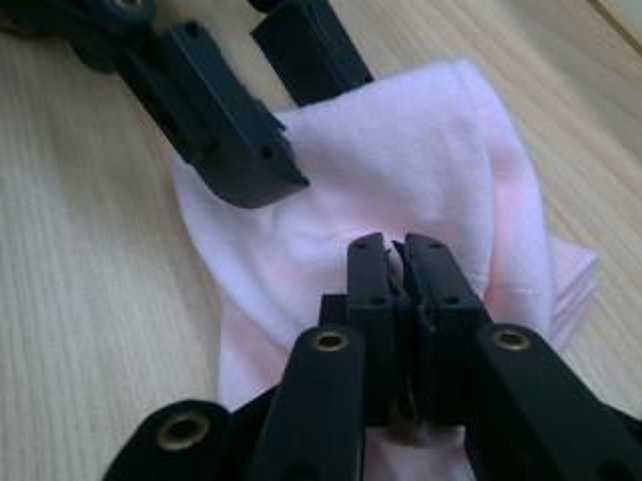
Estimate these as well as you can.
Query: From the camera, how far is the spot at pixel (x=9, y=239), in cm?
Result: approximately 12.5cm
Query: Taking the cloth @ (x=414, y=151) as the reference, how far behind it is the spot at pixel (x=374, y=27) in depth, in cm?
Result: approximately 8.0cm
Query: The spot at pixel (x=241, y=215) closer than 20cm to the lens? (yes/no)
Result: yes
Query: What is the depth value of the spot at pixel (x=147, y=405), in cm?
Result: approximately 10.5cm
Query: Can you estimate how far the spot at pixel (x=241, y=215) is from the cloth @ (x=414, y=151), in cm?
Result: approximately 4.3cm
